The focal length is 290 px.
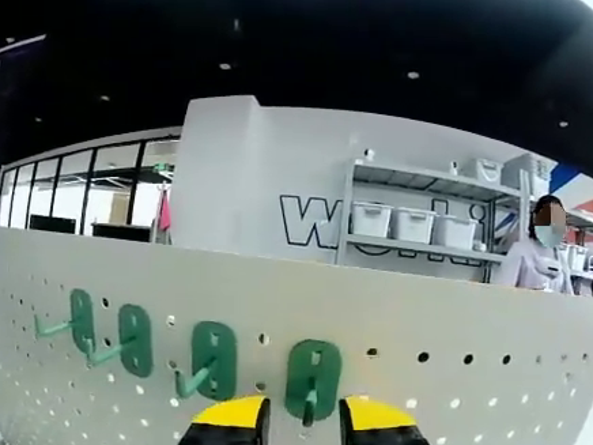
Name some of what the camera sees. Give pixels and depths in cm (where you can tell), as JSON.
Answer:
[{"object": "hook assembly", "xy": [313, 381], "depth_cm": 12.1}, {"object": "person", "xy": [541, 263]}, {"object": "plate", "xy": [473, 378], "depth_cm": 11.1}]

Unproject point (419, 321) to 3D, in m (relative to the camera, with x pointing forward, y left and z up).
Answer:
(0.119, -0.057, -0.045)

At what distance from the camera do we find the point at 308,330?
0.125m

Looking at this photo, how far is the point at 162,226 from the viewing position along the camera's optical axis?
246.2 centimetres

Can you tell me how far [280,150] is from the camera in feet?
9.049

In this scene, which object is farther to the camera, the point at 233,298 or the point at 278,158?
the point at 278,158

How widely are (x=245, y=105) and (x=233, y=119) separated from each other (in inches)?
7.36

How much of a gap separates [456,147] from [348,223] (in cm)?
157.5

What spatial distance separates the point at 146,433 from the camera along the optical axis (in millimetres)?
131

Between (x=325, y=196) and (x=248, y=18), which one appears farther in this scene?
(x=325, y=196)

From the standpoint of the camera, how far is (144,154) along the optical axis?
351.9cm

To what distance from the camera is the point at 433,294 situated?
0.119 m

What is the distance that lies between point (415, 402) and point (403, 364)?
2.4 cm

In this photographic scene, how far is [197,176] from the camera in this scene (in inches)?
104.37

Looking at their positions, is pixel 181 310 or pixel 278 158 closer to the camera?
pixel 181 310

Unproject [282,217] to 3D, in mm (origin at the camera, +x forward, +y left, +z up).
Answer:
(2681, 132, 51)

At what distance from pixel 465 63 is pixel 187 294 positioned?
2553 mm

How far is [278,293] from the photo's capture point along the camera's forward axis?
12.8 cm
